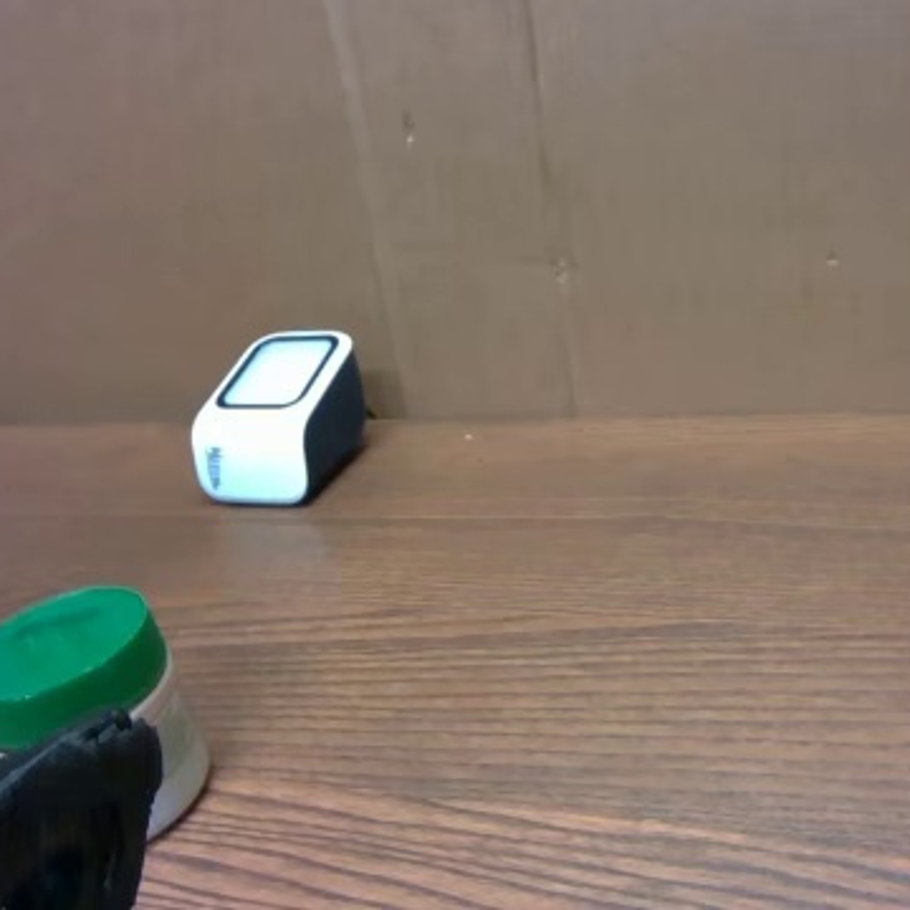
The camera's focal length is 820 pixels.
How far must the jaws travel forward to reach the level of the green-lidded jar at (69, 661)? (in cm) Tell me briefly. Answer: Around 16.3 cm forward.
Compute the lateral displacement of the green-lidded jar at (69, 661) from the center of the fingertips. (in cm) Tell me briefly. Answer: 18.4 cm to the left.
